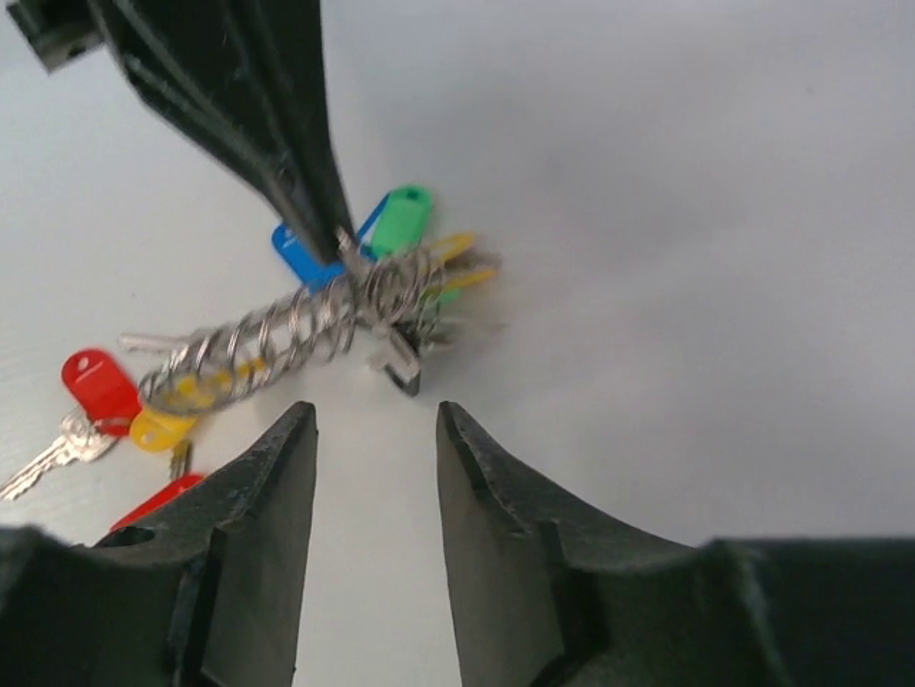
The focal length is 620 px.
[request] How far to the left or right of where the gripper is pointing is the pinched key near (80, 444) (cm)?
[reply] 12.6 to the left
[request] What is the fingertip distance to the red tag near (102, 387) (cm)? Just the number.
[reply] 16.9
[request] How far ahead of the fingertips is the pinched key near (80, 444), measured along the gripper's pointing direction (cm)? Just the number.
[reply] 5.0
